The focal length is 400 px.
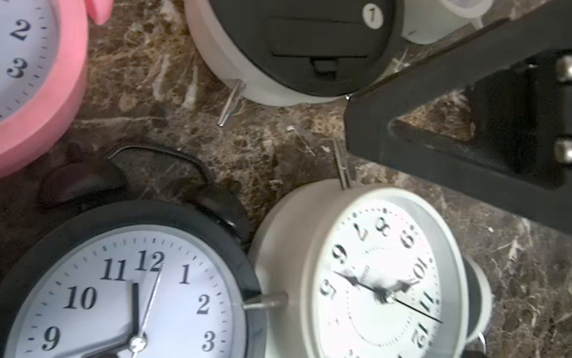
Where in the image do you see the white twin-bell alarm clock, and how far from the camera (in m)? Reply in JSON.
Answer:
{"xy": [379, 306], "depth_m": 0.197}

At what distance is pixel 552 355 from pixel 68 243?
1.210 feet

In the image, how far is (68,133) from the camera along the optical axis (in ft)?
0.598

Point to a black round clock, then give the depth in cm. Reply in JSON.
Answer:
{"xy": [124, 337], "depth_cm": 16.4}

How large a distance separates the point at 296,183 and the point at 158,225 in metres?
0.096

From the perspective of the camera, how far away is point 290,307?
178mm

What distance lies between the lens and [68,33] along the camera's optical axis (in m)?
0.150

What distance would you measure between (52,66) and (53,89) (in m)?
0.012

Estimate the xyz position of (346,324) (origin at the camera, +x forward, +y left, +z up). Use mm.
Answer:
(186, -28, -61)

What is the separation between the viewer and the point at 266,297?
18.2 centimetres

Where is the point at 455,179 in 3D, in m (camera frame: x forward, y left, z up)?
(0.124, -0.053, 0.000)

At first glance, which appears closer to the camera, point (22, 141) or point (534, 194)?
point (534, 194)

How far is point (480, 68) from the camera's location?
0.112 metres

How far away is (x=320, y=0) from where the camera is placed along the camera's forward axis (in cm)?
19.2

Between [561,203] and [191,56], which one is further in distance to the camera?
[191,56]

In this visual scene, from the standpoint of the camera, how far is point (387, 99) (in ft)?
0.411

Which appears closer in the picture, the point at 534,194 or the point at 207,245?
the point at 534,194

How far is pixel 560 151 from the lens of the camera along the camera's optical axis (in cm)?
11.1

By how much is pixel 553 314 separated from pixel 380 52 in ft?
0.904
